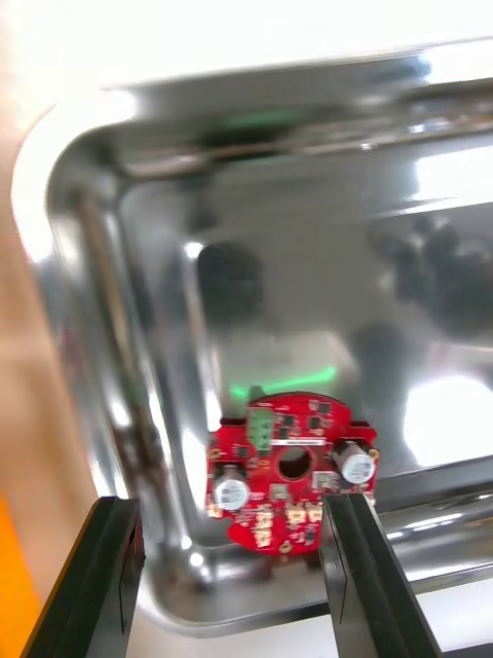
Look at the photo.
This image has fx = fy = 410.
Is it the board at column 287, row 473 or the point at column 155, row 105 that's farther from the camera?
That's the board at column 287, row 473.
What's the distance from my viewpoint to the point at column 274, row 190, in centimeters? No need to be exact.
17 centimeters or so.
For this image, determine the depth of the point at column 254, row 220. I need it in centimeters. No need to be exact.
18 centimeters.
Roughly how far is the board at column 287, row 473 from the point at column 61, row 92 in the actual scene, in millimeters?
202 millimeters
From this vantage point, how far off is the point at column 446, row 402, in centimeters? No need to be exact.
22 centimeters.
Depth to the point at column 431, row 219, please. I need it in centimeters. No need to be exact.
19 centimeters, roughly.
